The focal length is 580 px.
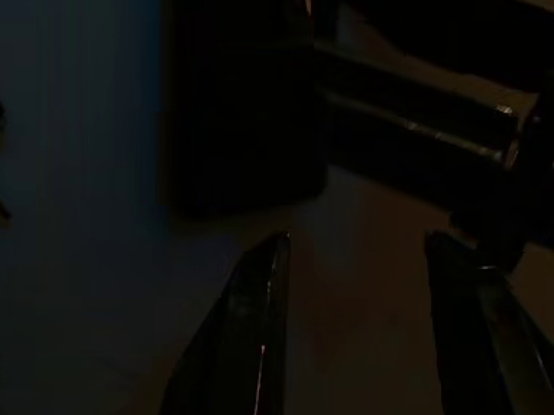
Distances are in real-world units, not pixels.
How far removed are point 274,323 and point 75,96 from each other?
11.4cm

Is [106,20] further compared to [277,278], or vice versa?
[106,20]

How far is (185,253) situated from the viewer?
0.20 metres

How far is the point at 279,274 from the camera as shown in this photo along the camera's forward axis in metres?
0.10

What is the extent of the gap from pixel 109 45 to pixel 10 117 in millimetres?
34

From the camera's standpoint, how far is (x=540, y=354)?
0.08 m

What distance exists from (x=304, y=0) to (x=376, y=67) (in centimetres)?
5.3

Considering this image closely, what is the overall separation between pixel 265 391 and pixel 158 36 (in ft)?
0.44

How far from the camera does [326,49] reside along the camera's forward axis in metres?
0.15

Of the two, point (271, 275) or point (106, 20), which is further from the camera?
point (106, 20)

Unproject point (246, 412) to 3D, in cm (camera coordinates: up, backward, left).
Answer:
(-2.5, -7.2, 0.4)

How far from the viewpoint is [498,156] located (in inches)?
5.37

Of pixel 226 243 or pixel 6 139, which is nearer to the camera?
pixel 6 139

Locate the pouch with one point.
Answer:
(243, 52)

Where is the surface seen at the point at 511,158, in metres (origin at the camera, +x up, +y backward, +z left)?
(0.012, -0.137, -0.057)

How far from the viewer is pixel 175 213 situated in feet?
0.64

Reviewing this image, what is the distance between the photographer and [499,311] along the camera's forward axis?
0.265ft

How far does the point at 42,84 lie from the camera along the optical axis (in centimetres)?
16.4
